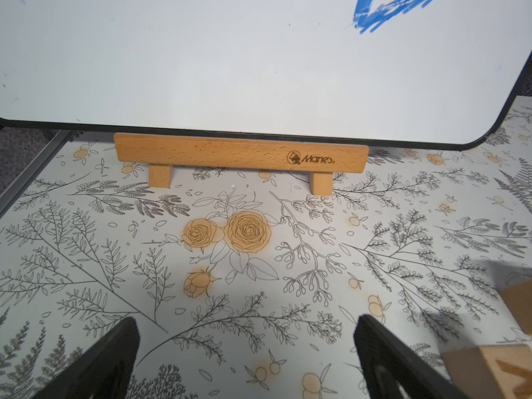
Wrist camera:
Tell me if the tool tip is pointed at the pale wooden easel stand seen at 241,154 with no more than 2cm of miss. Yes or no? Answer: no
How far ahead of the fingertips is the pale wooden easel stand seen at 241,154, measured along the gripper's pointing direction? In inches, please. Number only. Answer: 4.2
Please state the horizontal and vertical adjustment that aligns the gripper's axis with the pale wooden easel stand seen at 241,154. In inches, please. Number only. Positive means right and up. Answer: [-0.1, 1.5]
